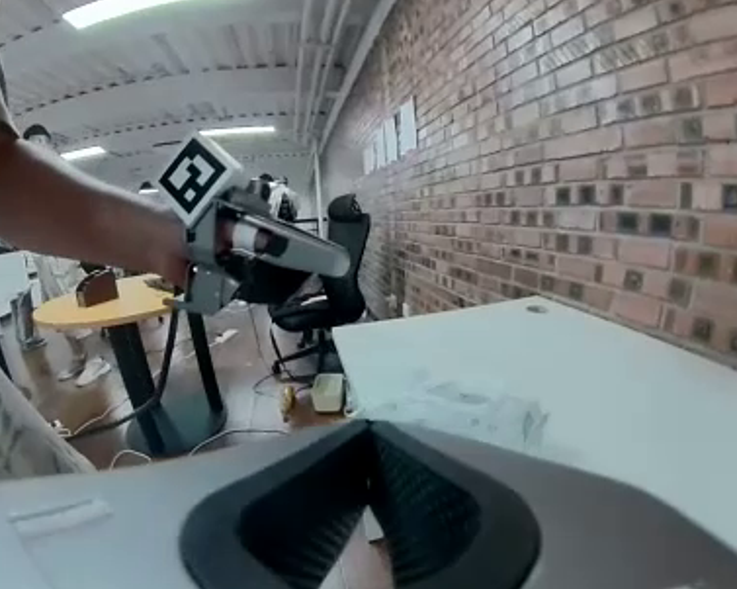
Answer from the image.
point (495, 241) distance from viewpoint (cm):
93.6
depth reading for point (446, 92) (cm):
106.5
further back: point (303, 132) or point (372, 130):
point (303, 132)
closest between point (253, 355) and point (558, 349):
point (558, 349)
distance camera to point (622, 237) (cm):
50.5
